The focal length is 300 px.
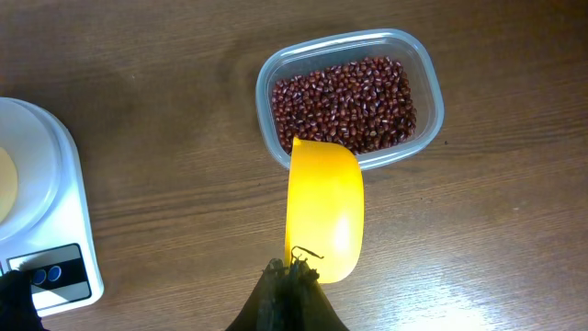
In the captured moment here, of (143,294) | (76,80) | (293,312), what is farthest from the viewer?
(76,80)

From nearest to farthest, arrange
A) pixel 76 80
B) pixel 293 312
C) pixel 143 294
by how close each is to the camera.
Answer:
pixel 293 312, pixel 143 294, pixel 76 80

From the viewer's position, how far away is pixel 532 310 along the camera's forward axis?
0.316 metres

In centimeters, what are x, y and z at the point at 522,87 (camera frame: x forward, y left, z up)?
(34.8, -27.2, 9.1)

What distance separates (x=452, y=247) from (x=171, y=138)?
328mm

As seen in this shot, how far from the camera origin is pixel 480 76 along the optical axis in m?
0.348

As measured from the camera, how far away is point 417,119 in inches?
11.28

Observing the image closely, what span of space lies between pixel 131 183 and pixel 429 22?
38.8cm

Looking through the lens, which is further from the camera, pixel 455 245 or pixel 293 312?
pixel 455 245

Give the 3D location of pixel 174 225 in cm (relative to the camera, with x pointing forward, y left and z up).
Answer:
(31.4, 12.4, -6.4)

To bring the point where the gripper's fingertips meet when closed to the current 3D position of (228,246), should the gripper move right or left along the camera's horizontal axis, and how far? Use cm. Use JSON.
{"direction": "left", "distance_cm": 6.6}

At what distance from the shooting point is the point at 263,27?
0.346 meters

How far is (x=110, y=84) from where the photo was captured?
1.086 ft

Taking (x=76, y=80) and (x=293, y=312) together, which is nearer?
(x=293, y=312)

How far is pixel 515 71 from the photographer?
1.150ft

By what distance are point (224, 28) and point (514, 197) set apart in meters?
0.381

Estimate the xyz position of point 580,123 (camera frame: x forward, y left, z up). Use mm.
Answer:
(344, -336, 48)

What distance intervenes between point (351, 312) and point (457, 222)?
0.151 metres

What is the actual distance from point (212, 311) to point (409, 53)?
31.9 cm

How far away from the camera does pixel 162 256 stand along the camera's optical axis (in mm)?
310

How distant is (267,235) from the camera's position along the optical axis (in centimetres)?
31.6

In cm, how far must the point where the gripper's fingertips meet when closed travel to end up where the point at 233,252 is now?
23.3

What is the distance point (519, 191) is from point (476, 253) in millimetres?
87

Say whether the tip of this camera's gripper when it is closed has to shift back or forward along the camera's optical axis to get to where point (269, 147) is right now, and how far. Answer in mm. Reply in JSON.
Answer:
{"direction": "forward", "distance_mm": 160}

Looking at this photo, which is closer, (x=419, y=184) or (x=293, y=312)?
(x=293, y=312)

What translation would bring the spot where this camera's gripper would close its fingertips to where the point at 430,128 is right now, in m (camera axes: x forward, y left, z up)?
(0.168, -0.123, 0.067)

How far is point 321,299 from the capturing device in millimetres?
67
